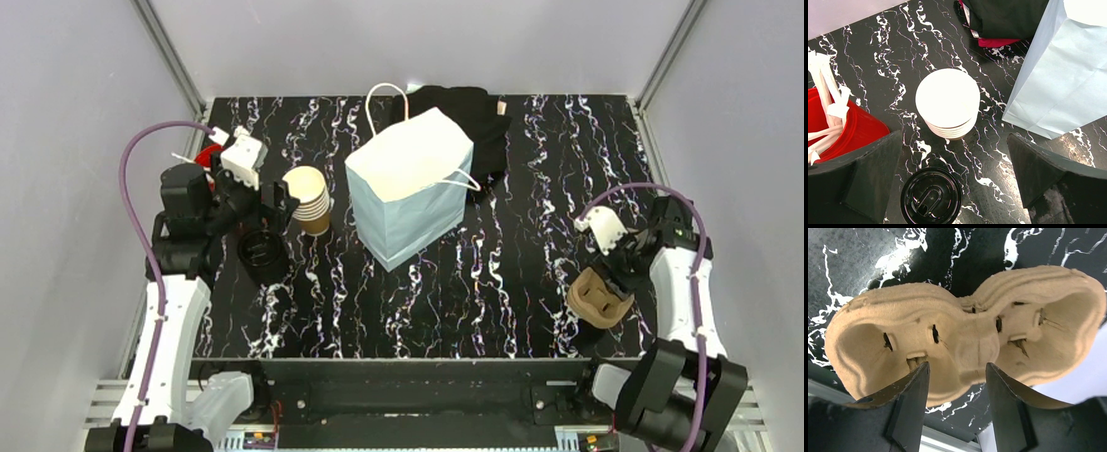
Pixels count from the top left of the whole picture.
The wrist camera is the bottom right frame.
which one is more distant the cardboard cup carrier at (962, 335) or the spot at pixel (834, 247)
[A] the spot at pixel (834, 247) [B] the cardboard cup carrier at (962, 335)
[A]
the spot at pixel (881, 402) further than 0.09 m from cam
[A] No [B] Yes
[A]
